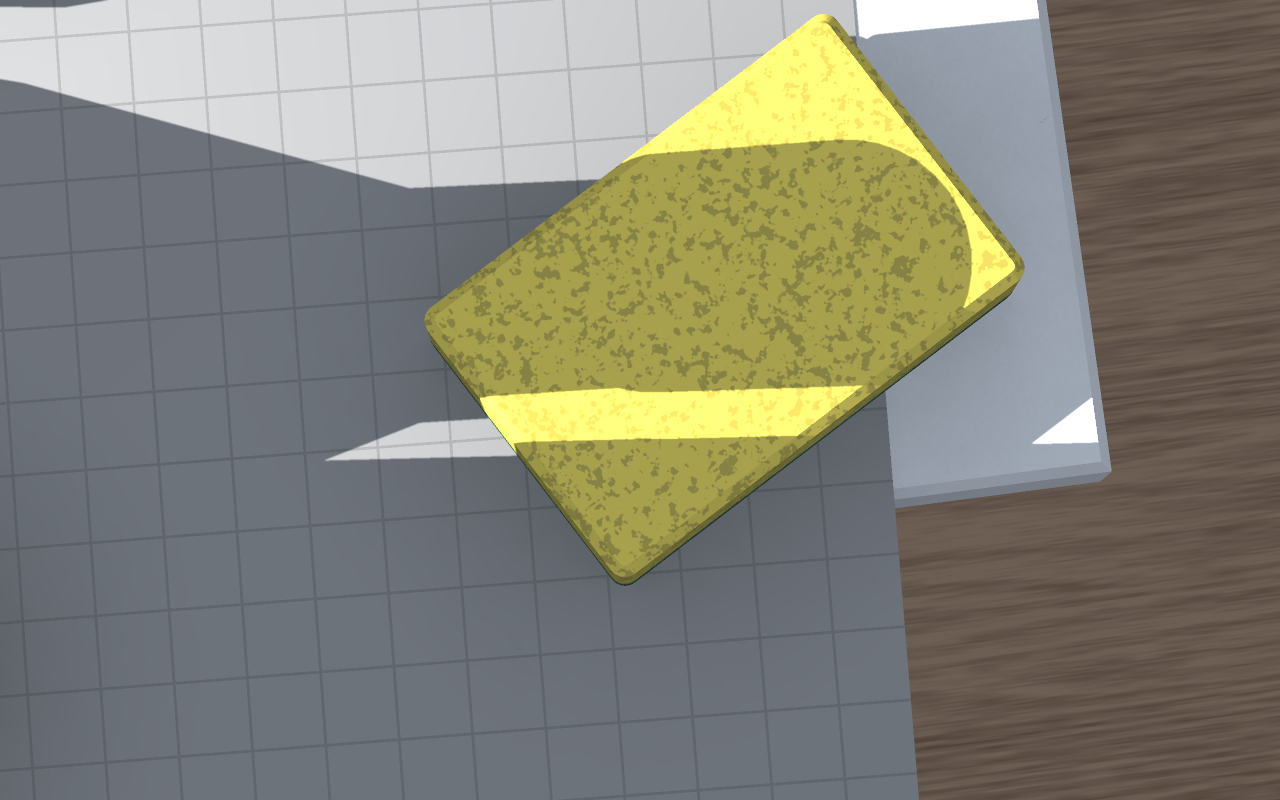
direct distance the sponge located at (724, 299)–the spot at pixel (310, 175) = 90 mm.
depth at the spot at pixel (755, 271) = 975 mm.
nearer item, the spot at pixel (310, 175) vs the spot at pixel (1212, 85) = The spot at pixel (310, 175).
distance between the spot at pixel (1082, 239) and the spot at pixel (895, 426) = 676 mm.
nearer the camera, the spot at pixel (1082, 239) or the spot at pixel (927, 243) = The spot at pixel (927, 243).
